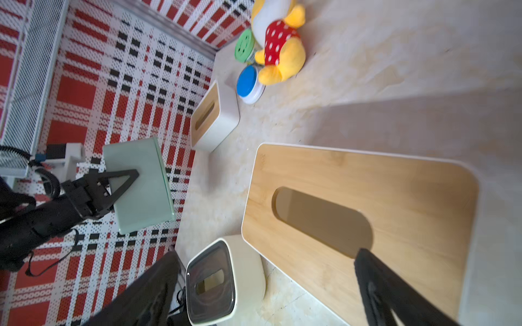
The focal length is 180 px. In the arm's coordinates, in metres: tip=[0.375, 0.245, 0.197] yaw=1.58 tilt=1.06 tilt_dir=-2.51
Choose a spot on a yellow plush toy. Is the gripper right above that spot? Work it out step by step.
Yellow plush toy: at (278, 16)
Going straight down, the gripper lands at: (343, 249)
Gap right in the picture: about -0.081 m
Gap up in the picture: about 0.361 m
Picture right, in the arm's axes = (cos(yaw), sin(yaw)) = (cos(1.58), sin(1.58)) = (-0.009, 1.000)
Picture up, in the arm's axes = (-sin(yaw), cos(yaw)) = (-1.000, -0.009)
Move = gap right * picture right + gap up * picture up = -0.081 * (-0.009, 1.000) + 0.361 * (-1.000, -0.009) = (-0.360, -0.084) m
Goal = tip + move = (0.375, 0.245) + (-0.360, -0.084) = (0.015, 0.161) m
Length of the move = sqrt((-0.360)^2 + (-0.084)^2) = 0.370 m
Lined up (within 0.02 m)? 0.370 >= 0.02, so no
